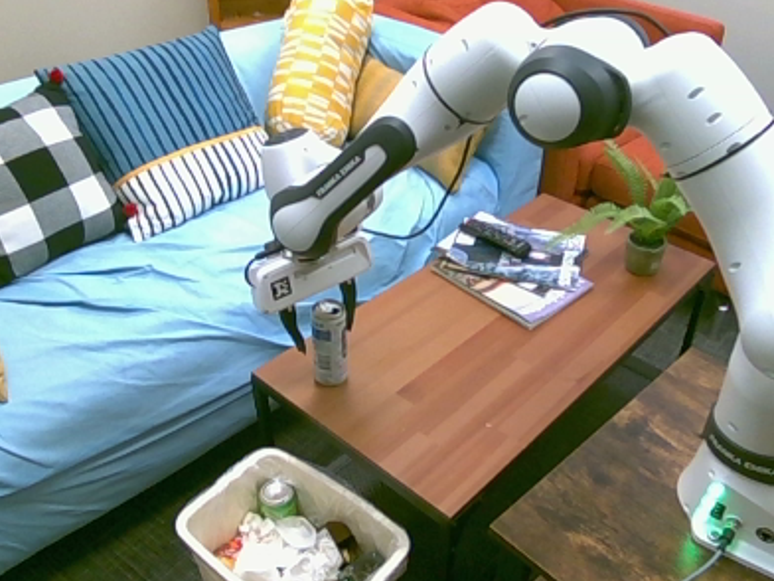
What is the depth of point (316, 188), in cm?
96.5
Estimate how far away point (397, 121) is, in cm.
89.8
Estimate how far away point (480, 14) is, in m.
0.840
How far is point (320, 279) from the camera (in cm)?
120.6
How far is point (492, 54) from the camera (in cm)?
83.0
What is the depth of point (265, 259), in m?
1.153
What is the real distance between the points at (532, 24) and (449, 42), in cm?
9.2
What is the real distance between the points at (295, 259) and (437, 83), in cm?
40.0
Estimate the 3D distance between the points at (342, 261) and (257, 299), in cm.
14.5
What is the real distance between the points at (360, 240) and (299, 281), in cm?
11.5
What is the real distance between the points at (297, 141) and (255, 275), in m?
0.210
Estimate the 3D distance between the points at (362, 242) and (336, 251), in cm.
4.4
